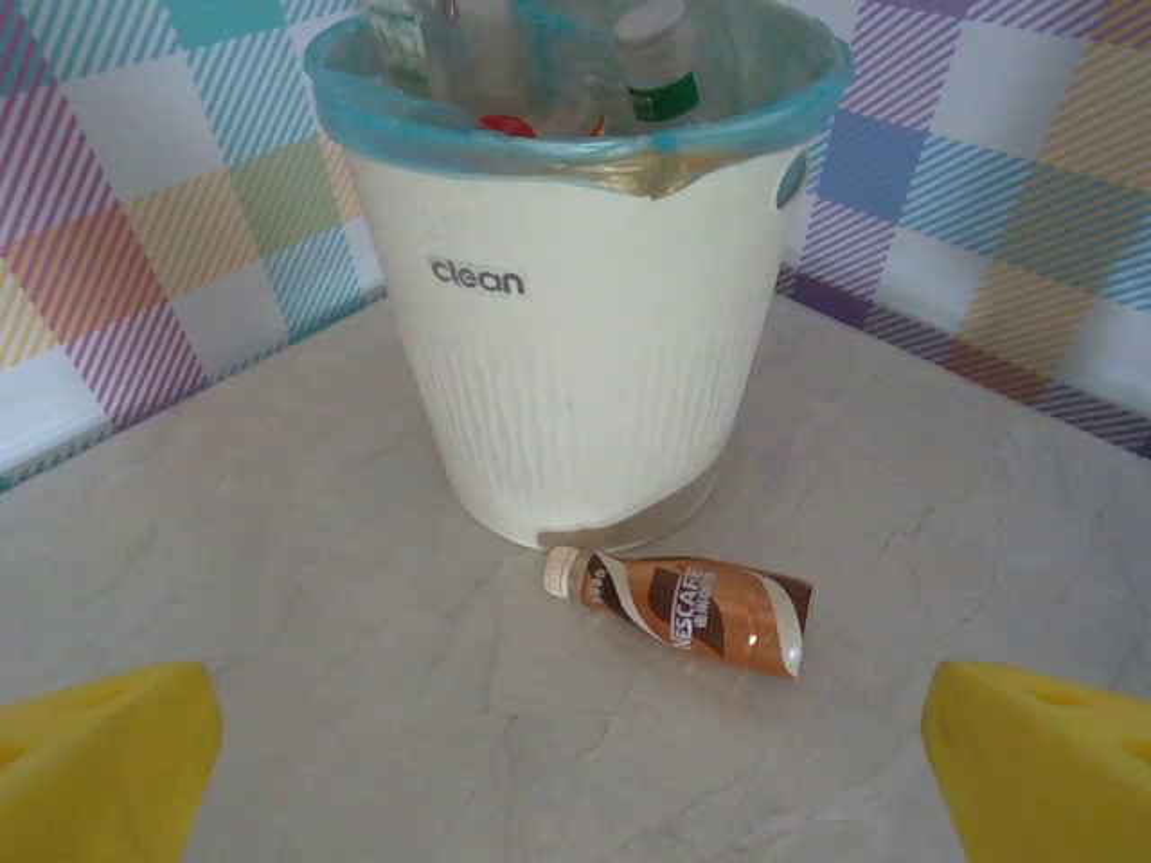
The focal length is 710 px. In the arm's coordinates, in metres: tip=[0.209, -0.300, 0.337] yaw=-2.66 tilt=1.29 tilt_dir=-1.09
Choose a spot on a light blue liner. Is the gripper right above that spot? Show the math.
Light blue liner: at (360, 99)
Going straight down, the gripper lands: below the picture
Error right in the picture ≈ -0.086 m
Error up in the picture ≈ 0.272 m
Picture right, in the arm's axes = (cos(yaw), sin(yaw)) = (cos(-2.66), sin(-2.66)) = (-0.886, -0.463)
Picture up, in the arm's axes = (-sin(yaw), cos(yaw)) = (0.463, -0.886)
Move = error right × picture right + error up × picture up = -0.086 × (-0.886, -0.463) + 0.272 × (0.463, -0.886) = (0.202, -0.201) m
Target = tip + move = (0.209, -0.300) + (0.202, -0.201) = (0.411, -0.501) m
Distance to move = √(0.202² + (-0.201)²) = 0.285 m
Lined up (within 0.02 m)? 0.285 ≥ 0.02, so no
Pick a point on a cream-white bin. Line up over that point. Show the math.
Cream-white bin: at (576, 360)
Going straight down, the gripper lands: below the picture
Error right in the picture ≈ 0.006 m
Error up in the picture ≈ 0.242 m
Picture right, in the arm's axes = (cos(yaw), sin(yaw)) = (cos(-2.66), sin(-2.66)) = (-0.886, -0.463)
Picture up, in the arm's axes = (-sin(yaw), cos(yaw)) = (0.463, -0.886)
Move = error right × picture right + error up × picture up = 0.006 × (-0.886, -0.463) + 0.242 × (0.463, -0.886) = (0.107, -0.217) m
Target = tip + move = (0.209, -0.300) + (0.107, -0.217) = (0.316, -0.517) m
Distance to move = √(0.107² + (-0.217)²) = 0.242 m
Lined up already (within 0.02 m)? 0.242 ≥ 0.02, so no
